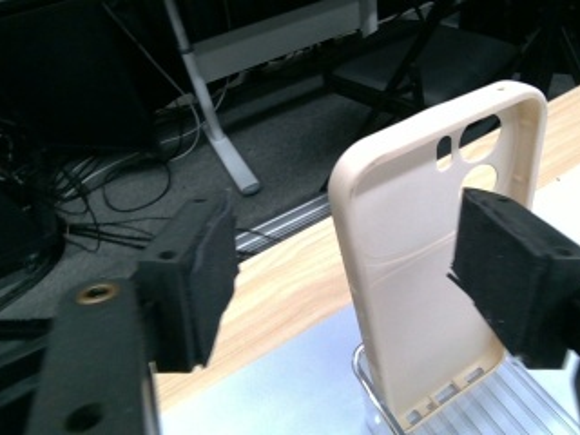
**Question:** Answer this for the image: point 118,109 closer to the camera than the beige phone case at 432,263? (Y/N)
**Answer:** N

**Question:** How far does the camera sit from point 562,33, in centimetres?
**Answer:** About 117.7 centimetres.

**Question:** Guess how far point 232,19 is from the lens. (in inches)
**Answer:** That's 60.0 inches.

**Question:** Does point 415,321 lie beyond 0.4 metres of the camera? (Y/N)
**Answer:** N

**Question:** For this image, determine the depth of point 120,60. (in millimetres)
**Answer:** Around 1253 millimetres.

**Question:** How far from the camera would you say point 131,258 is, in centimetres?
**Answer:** It's roughly 125.0 centimetres from the lens.

